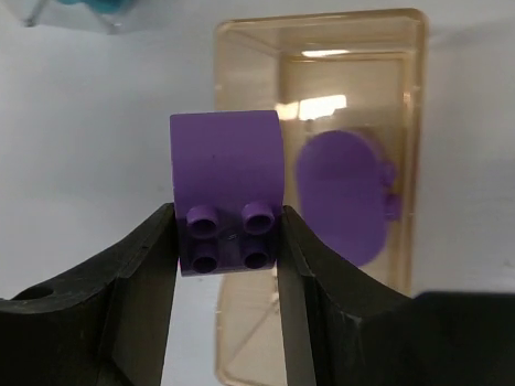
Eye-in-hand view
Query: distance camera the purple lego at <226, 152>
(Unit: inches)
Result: Approximately 4.8 in.
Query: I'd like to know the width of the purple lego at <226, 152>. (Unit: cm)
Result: Probably around 3.1 cm.
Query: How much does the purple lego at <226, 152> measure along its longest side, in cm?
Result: That's around 4.9 cm.
